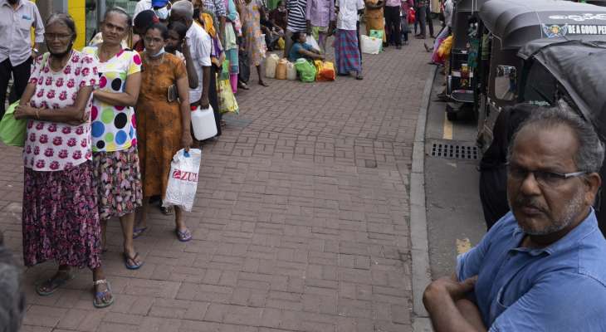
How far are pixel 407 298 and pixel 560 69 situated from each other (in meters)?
1.86

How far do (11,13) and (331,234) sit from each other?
4.55m

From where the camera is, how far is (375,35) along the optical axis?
732 inches

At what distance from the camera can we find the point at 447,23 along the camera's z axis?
52.2 ft

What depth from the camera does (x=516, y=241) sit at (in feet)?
7.20

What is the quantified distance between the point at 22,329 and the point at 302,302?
1756 mm

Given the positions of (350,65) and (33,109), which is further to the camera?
(350,65)

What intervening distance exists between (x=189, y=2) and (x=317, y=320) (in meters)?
3.39

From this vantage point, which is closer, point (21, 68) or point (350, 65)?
point (21, 68)

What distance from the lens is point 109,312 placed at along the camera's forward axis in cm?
452

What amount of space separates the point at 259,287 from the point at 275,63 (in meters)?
9.07

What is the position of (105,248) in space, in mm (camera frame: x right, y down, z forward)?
(-1517, 636, 5480)

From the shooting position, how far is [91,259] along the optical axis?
4.55 m

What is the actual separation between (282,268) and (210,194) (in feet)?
5.75

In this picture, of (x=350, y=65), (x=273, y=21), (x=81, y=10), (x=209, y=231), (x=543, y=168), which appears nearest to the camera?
(x=543, y=168)

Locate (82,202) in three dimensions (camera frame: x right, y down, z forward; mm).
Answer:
(-1378, 226, 4453)

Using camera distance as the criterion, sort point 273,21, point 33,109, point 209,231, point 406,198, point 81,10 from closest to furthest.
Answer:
point 33,109 → point 209,231 → point 406,198 → point 81,10 → point 273,21

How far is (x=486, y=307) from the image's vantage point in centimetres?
220

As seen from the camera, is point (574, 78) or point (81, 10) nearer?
point (574, 78)

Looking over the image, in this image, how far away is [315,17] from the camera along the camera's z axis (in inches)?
547

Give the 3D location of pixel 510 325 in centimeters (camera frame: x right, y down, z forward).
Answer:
(56, 43, 192)

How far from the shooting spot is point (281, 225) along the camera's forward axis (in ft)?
20.3

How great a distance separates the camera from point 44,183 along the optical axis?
4371 millimetres
